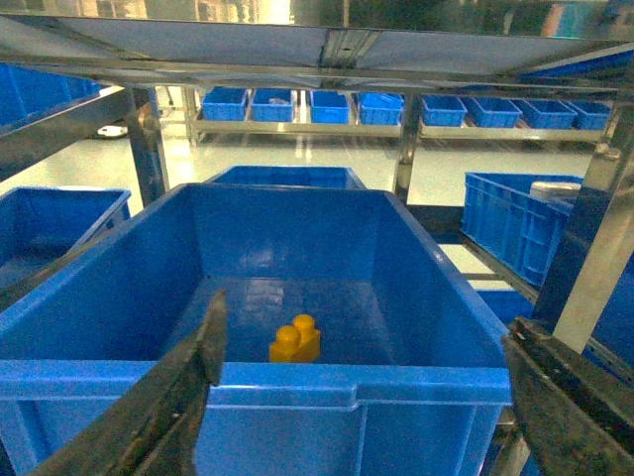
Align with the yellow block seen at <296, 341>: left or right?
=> Left.
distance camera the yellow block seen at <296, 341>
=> ~46.4cm.
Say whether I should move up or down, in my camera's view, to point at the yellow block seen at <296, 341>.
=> Down.
